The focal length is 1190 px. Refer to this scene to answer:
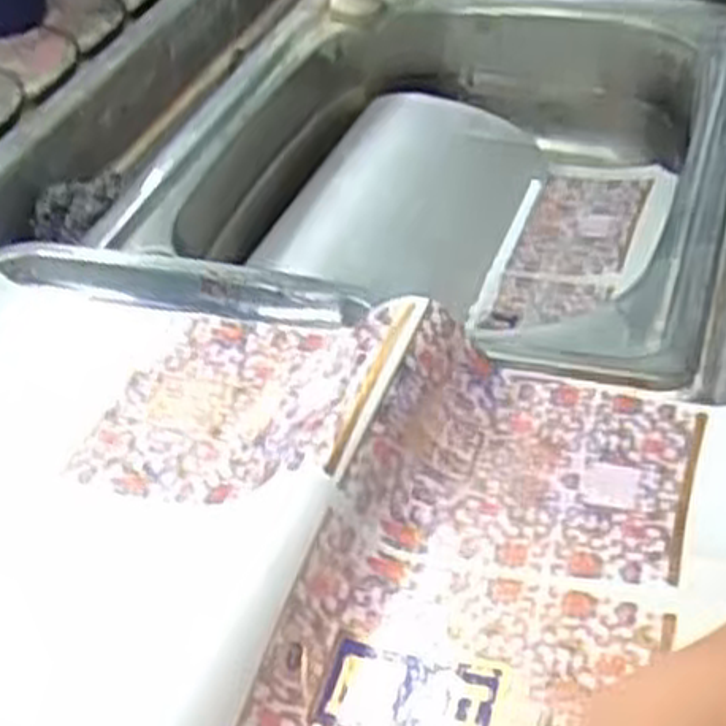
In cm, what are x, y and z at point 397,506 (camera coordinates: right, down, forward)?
(1.4, 6.1, 50.3)

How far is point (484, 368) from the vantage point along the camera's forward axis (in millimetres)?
578

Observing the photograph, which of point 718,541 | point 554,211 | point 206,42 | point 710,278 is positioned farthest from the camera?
point 206,42

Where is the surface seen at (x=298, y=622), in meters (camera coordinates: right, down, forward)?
(-0.024, 0.097, 0.442)

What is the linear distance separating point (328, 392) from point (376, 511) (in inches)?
2.76

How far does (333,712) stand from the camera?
0.429m

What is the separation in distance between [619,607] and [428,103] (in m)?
0.587

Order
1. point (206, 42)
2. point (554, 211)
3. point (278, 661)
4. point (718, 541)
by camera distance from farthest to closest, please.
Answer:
point (206, 42) > point (554, 211) > point (718, 541) > point (278, 661)

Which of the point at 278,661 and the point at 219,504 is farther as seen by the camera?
the point at 219,504

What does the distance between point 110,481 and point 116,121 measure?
17.31 inches

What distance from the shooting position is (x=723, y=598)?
0.461 m

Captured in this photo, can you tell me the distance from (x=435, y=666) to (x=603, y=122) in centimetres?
62.0

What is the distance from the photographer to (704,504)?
1.654ft

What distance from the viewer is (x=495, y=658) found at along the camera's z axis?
0.441 meters

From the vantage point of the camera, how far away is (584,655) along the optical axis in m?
0.441

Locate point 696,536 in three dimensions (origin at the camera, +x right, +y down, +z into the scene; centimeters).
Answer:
(13.3, 7.0, 48.8)

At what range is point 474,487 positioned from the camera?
521 mm

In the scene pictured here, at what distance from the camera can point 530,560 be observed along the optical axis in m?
0.481

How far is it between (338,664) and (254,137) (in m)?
0.695

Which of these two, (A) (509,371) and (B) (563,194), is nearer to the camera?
(A) (509,371)

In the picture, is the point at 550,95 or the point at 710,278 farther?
the point at 550,95

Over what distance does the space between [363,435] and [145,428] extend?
11.9cm

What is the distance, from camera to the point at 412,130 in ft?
3.201
